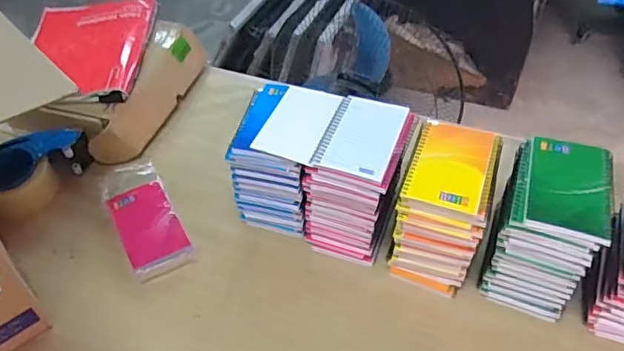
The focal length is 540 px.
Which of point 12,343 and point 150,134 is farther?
point 150,134

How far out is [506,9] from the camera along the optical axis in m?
2.365

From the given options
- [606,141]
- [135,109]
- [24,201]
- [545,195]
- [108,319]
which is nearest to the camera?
[545,195]

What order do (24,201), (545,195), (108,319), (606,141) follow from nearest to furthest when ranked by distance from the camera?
(545,195) → (108,319) → (24,201) → (606,141)

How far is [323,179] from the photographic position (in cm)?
66.5

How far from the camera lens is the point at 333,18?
220.8 centimetres

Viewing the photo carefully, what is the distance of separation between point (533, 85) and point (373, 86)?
5.552 ft

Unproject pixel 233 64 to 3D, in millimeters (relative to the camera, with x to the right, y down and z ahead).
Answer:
(-368, -513, 2486)

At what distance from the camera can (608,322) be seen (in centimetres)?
64.7

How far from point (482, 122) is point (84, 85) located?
2.013 m

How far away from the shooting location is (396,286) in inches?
27.73

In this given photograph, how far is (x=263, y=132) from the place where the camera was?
69.4cm

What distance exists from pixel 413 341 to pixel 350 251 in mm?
145

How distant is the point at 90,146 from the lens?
870 millimetres

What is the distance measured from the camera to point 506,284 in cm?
67.0

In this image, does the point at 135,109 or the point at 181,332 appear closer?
the point at 181,332

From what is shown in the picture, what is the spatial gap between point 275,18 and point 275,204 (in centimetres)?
185.0

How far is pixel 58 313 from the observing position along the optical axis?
2.210 feet

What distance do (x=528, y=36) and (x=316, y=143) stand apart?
6.581ft

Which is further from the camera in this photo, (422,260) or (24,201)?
(24,201)

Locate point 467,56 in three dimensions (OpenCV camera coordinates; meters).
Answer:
(0.703, -0.540, 2.492)

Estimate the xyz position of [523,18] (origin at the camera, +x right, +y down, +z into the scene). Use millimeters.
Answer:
(902, -669, 2361)

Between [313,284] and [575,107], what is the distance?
223.8cm
